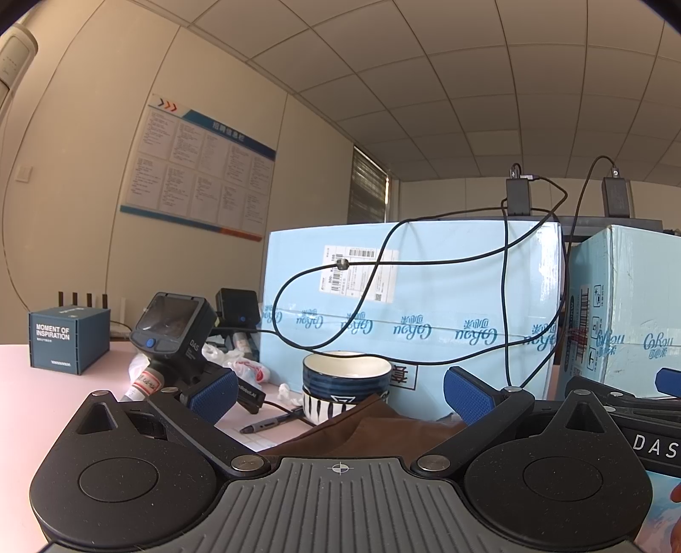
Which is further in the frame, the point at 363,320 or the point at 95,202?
the point at 95,202

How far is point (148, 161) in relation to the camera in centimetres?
146.7

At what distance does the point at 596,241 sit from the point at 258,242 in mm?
2211

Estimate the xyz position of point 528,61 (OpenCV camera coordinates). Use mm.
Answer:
(1297, -1612, 1481)

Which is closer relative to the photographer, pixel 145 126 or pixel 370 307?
pixel 370 307

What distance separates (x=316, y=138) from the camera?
2.743m

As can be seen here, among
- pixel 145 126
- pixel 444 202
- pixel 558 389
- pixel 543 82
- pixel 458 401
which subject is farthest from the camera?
pixel 444 202

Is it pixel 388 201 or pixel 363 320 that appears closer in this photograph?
pixel 363 320

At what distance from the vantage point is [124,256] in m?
1.420

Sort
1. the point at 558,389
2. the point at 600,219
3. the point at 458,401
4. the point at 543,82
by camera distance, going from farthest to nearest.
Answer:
the point at 543,82 > the point at 558,389 > the point at 600,219 > the point at 458,401

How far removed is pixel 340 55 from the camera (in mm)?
1837

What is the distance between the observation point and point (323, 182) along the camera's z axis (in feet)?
9.491

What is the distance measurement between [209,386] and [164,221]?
6.098ft

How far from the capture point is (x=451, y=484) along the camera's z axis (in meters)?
0.054

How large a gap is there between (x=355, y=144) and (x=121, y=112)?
2567 millimetres

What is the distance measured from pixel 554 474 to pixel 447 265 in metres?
0.351

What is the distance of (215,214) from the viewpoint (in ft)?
6.317

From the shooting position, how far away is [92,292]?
126.8cm

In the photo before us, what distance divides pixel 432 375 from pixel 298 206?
7.995ft

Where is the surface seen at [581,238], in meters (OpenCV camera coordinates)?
(0.330, -0.076, 0.343)

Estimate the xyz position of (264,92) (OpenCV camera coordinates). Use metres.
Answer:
(-0.623, -1.608, 2.127)

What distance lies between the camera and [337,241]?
1.555 ft

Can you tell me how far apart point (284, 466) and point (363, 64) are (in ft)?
8.358
